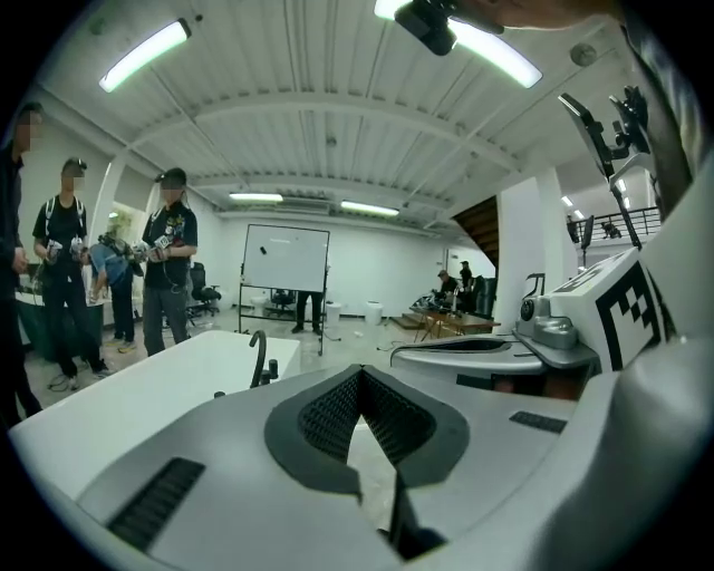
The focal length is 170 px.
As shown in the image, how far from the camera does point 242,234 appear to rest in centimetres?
373.2

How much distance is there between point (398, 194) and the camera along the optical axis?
114.14 inches

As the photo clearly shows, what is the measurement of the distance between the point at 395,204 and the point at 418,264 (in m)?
1.789

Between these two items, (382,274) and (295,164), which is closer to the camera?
(295,164)

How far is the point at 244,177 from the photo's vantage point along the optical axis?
8.082ft

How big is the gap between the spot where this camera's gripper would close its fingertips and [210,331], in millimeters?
1461

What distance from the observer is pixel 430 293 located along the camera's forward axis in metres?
2.181

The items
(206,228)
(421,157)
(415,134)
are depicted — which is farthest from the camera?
(206,228)

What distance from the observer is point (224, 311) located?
3303 mm

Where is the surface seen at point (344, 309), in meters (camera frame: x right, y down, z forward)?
(-0.402, 0.683, 4.232)

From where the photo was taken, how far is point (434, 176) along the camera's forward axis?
2.343m

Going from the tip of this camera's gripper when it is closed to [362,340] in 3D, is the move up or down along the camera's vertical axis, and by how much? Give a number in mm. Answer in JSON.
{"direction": "down", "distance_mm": 948}

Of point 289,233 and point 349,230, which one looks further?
point 349,230

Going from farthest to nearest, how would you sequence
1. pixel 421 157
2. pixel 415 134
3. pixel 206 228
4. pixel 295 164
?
pixel 206 228
pixel 295 164
pixel 421 157
pixel 415 134

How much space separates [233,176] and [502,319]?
517.2cm

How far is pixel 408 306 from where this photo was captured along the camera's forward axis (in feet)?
14.837

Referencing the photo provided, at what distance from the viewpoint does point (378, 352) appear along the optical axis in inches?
93.59

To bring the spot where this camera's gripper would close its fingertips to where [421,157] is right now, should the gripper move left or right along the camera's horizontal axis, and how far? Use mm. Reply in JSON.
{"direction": "right", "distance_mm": 842}

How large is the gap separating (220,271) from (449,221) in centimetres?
593.5

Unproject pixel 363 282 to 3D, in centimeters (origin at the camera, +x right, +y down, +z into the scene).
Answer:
(8.0, 0.0, 428.3)

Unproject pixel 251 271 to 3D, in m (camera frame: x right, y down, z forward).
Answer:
(-1.498, -0.154, 2.096)

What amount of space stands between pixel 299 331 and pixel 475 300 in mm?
3682

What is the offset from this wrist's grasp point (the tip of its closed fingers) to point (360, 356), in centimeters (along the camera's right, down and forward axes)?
(0.5, 96.8, 211.1)

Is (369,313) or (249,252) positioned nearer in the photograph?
(249,252)

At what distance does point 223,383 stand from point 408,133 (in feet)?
8.864

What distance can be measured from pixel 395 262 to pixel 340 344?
8.788ft

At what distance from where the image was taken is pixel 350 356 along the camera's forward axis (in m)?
2.191
